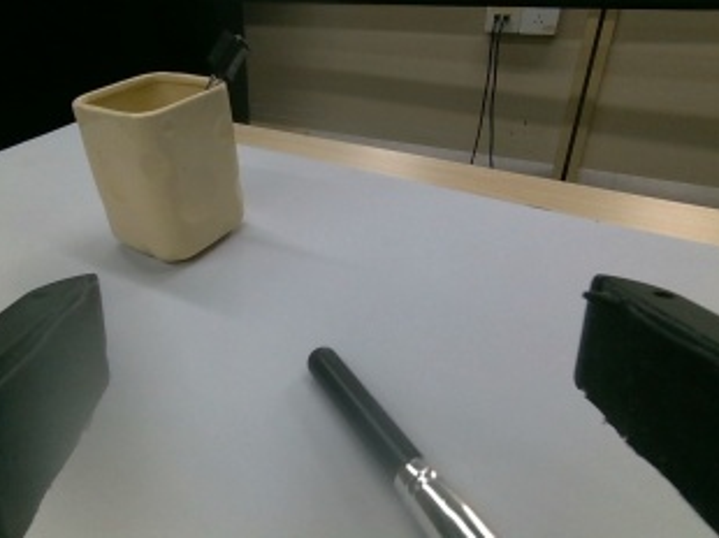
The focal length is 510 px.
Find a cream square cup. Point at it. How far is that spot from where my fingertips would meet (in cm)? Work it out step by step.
Where the fingertips would meet: pixel (335, 288), depth ≈ 11.2 cm
Cream square cup: pixel (154, 121), depth ≈ 29.1 cm
Forward = object depth - fingertip depth = 29.1 - 11.2 = 17.9 cm
Right of the fingertips ≈ -9.1 cm
Down from the fingertips ≈ -8.6 cm
Distance = √(forward² + right² + down²) = √(17.9² + (-9.1)² + (-8.6)²) = 21.8 cm
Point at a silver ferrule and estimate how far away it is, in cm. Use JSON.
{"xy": [446, 515], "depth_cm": 17.8}
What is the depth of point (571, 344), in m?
0.263
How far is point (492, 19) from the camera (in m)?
1.275
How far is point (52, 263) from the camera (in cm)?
36.6
